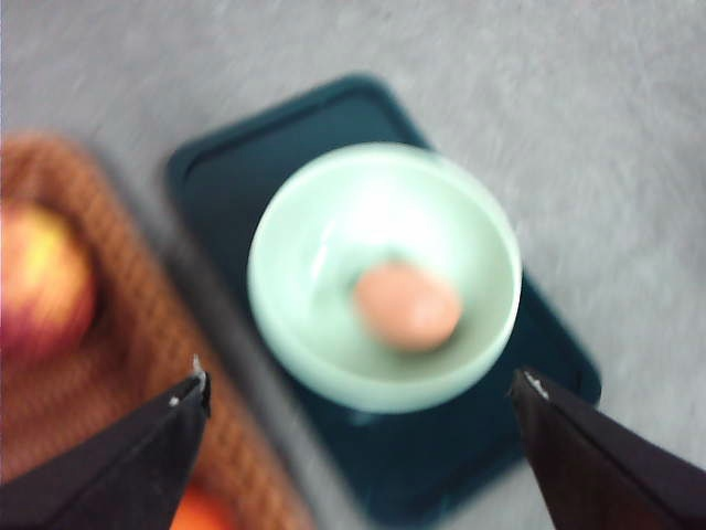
What is the depth value of the point at (47,101)? Round it.
About 13 in

Distance of the point at (434,343) relative to the point at (432,53)? Round it.
About 9 in

Length of the straight line joining the point at (121,448) and the point at (59,248)? Round it.
About 7 in

